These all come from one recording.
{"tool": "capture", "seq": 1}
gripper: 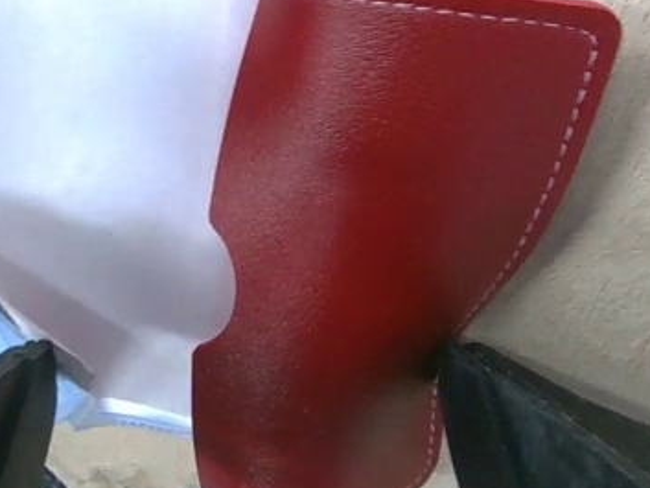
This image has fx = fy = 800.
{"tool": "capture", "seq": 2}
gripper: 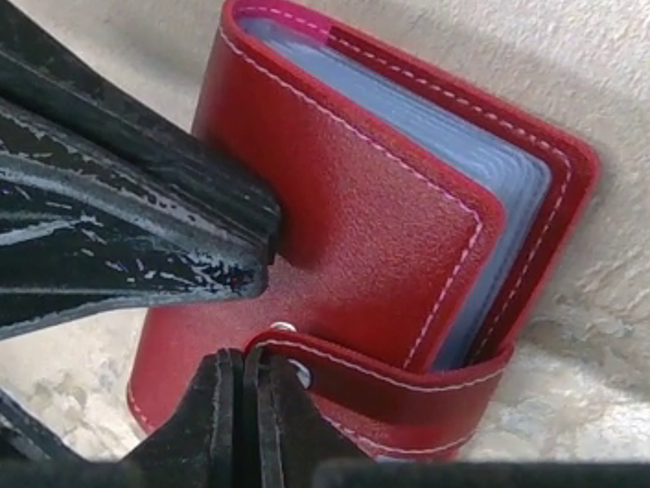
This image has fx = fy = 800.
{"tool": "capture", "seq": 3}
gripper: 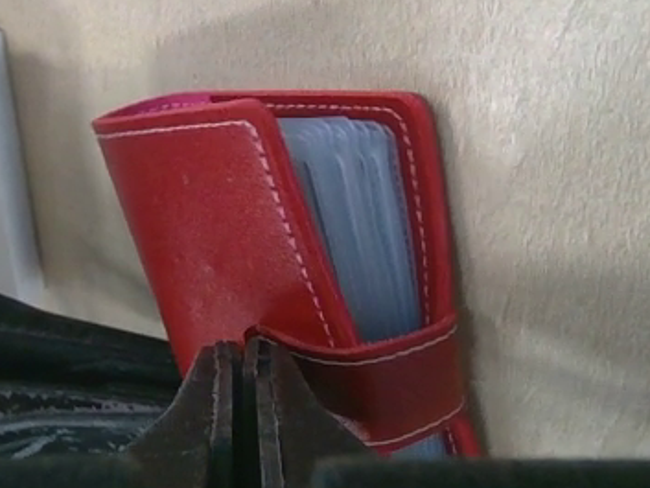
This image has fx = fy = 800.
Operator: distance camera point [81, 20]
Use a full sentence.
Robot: The camera is separated from point [81, 20] by 20.1 cm.
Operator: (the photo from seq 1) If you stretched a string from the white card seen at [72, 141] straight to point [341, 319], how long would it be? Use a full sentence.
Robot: From the white card seen at [72, 141] to point [341, 319] it is 5.5 cm.
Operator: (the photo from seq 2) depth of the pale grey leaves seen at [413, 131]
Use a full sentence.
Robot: The z-distance from the camera to the pale grey leaves seen at [413, 131] is 13.8 cm.
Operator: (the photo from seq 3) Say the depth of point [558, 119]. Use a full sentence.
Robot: Point [558, 119] lies at roughly 12.7 cm from the camera.
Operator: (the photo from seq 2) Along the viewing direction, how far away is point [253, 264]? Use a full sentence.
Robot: Point [253, 264] is at a depth of 14.1 cm.
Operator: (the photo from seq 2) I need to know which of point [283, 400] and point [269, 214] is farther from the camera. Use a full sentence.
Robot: Ranking point [283, 400] and point [269, 214] by depth, the farther comes out as point [269, 214].
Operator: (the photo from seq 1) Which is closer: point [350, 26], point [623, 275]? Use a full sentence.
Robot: Between point [350, 26] and point [623, 275], the one more in the foreground is point [350, 26].
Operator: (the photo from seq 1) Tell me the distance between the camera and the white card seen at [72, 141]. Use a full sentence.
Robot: The depth of the white card seen at [72, 141] is 13.4 cm.
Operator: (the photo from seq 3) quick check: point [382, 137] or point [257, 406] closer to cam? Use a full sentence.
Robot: In the comparison between point [382, 137] and point [257, 406], the closer to the camera is point [257, 406].
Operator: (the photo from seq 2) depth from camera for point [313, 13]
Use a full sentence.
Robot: Seen from the camera, point [313, 13] lies at a depth of 15.2 cm.
